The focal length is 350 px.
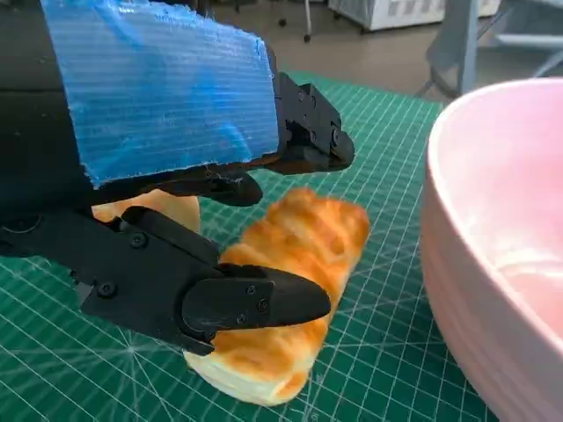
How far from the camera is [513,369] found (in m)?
0.090

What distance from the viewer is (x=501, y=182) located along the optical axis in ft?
0.612

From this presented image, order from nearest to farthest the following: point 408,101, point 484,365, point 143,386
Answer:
point 484,365
point 143,386
point 408,101

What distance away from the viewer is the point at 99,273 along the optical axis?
2.81 inches

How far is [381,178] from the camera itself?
270 millimetres

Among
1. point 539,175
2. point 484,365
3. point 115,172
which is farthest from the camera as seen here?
point 539,175

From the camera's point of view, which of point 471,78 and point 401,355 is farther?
point 471,78

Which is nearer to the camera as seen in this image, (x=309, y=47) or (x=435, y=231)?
(x=435, y=231)

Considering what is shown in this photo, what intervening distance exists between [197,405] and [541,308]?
18.0 centimetres

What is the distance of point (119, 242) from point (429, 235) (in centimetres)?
10.1

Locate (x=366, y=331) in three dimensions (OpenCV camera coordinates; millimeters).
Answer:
(44, 61, 178)

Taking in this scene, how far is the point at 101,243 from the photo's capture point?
71 millimetres

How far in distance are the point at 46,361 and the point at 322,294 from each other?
0.474 feet

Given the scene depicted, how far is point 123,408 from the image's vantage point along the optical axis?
0.150 meters

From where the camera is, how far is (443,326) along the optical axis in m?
0.127

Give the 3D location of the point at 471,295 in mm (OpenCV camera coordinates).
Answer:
(54, 23, 96)

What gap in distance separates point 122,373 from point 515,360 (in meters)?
0.157

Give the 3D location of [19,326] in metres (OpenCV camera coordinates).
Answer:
(-0.135, 0.059, 0.176)

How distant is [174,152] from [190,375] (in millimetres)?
132

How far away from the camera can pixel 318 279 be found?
152mm

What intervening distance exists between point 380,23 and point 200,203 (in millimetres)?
3063

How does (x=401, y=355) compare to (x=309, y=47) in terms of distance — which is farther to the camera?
(x=309, y=47)

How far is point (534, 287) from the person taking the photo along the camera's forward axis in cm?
18.6
